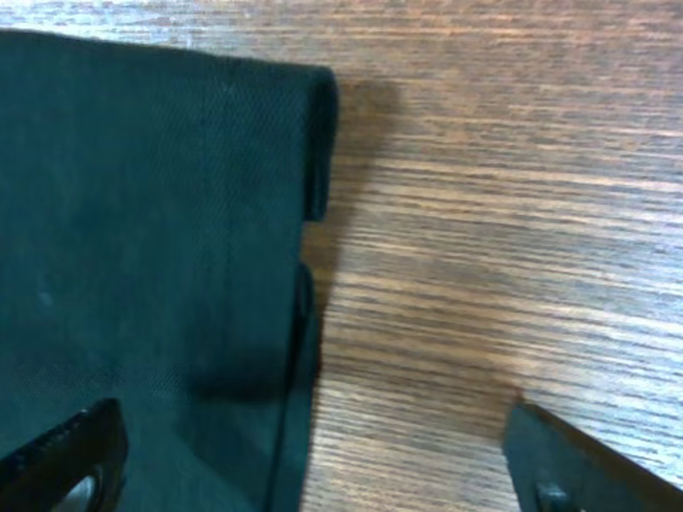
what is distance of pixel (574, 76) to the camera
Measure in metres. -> 0.085 meters
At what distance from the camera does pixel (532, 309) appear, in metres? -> 0.094 meters
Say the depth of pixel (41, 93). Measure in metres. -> 0.093 meters
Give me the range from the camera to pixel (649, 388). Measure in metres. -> 0.093 meters
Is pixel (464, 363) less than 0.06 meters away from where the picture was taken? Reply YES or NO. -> NO
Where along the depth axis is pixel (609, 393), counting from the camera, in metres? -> 0.094 meters
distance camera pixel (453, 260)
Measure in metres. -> 0.095 meters
